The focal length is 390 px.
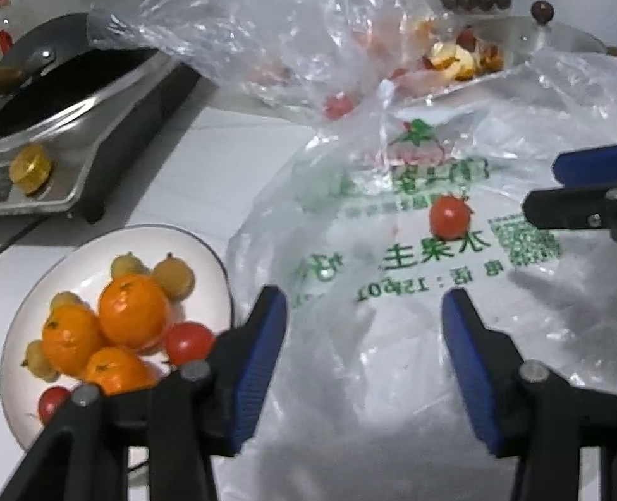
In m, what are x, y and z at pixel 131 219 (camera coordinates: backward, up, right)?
(-0.325, 0.024, -0.161)

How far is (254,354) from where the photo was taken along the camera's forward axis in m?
0.091

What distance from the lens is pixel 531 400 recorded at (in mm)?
63

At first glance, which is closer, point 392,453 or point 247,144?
point 392,453

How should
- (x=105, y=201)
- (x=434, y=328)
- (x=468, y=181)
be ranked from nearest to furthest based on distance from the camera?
(x=434, y=328)
(x=468, y=181)
(x=105, y=201)

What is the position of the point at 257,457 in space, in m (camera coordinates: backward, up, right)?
(-0.171, -0.102, -0.028)

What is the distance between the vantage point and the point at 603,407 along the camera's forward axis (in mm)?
58

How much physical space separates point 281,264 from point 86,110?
0.874ft

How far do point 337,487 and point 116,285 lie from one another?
15.4cm

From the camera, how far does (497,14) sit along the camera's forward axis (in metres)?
0.436

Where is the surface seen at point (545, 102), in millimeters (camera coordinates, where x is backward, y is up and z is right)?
(-226, 104, 169)

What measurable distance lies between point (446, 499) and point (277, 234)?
0.602 ft

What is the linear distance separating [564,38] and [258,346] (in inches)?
17.74

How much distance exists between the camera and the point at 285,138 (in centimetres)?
37.6

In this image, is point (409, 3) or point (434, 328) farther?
point (409, 3)

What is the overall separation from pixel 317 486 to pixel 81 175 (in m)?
0.260

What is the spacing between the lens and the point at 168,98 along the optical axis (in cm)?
42.6

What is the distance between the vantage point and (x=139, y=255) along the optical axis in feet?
0.843

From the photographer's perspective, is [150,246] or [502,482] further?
[150,246]

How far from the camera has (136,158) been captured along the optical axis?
396mm

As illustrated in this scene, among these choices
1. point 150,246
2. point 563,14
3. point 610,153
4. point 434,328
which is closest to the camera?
point 610,153

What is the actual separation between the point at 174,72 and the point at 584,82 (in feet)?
1.369

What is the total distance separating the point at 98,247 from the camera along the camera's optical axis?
25.8 cm
